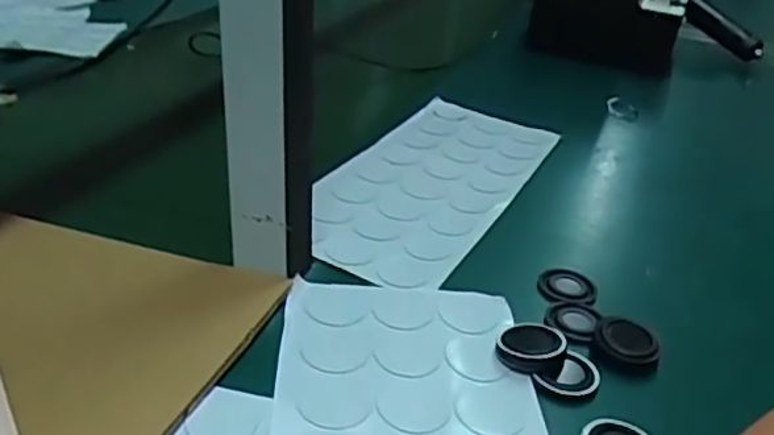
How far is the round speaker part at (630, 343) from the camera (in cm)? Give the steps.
Opposite edges: (593, 333), (660, 349)
True span ≈ 4.2 cm
Span in the image = √((660 − 593)² + (349 − 333)²) = 69 px
Focal length ≈ 730 px
Depth = focal length × true span / span in the image = 730 × 4.2 / 69 = 44.4 cm
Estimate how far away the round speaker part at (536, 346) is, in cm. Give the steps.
Opposite edges: (495, 349), (567, 349)
True span ≈ 4.2 cm
Span in the image = 567 − 495 = 72 px
Depth = focal length × true span / span in the image = 730 × 4.2 / 72 = 42.6 cm
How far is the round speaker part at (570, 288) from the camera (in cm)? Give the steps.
Opposite edges: (536, 283), (596, 288)
True span ≈ 4.1 cm
Span in the image = √((596 − 536)² + (288 − 283)²) = 60 px
Depth = focal length × true span / span in the image = 730 × 4.1 / 60 = 49.9 cm
